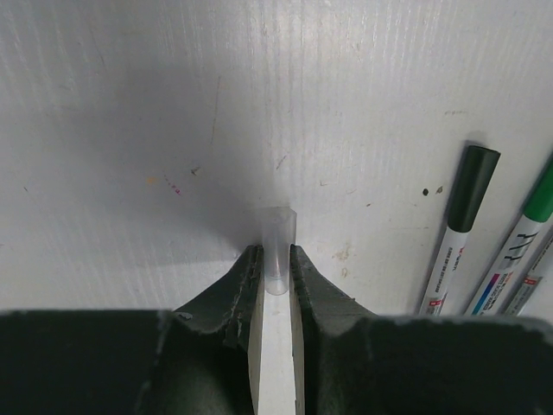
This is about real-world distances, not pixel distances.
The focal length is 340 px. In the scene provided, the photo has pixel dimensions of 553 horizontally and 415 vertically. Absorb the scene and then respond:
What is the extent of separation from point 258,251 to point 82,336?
10.1 centimetres

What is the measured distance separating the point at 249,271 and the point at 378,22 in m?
0.092

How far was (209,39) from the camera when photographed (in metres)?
0.103

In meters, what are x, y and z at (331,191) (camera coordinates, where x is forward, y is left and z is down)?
(0.142, -0.023, -0.008)

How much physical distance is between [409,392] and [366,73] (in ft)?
0.369

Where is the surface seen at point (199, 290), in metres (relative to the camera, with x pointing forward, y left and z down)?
(0.156, 0.036, 0.036)

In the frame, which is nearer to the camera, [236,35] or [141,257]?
[236,35]

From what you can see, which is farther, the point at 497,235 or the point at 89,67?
the point at 497,235

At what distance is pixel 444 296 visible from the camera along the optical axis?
18.2cm

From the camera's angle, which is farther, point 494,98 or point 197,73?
point 494,98

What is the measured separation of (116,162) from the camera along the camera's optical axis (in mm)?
117

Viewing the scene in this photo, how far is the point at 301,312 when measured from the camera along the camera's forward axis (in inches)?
3.02

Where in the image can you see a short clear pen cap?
[278,242]

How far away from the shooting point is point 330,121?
126mm

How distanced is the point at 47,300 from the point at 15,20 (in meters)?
0.105

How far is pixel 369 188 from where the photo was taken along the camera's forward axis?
146 millimetres

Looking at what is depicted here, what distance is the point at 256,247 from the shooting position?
0.138m

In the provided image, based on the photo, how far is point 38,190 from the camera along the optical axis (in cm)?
11.6
